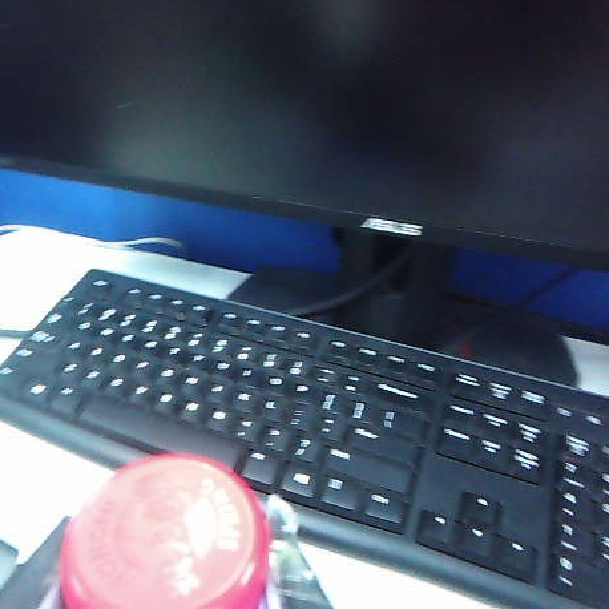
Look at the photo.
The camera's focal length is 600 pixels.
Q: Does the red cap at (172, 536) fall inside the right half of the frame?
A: no
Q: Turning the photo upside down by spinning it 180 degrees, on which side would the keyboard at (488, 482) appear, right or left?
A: left
